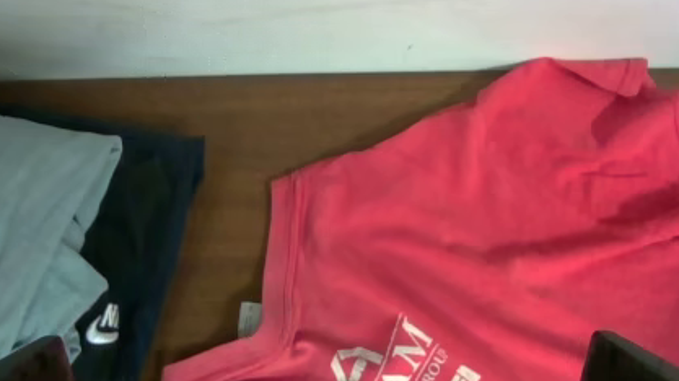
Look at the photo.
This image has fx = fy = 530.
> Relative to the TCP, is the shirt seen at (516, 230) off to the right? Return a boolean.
true
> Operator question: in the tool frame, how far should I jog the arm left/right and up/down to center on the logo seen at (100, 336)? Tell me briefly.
You'd move 140 millimetres to the left and 157 millimetres down.
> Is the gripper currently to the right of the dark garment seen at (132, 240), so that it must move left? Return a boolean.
true
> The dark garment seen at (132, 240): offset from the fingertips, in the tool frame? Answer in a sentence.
Shift 128 millimetres to the left, 116 millimetres down and 217 millimetres forward.
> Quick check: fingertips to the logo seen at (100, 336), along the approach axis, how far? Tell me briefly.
Roughly 174 millimetres.
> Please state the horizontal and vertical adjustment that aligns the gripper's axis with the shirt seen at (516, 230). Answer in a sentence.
Move the gripper 139 millimetres to the right and 139 millimetres down.
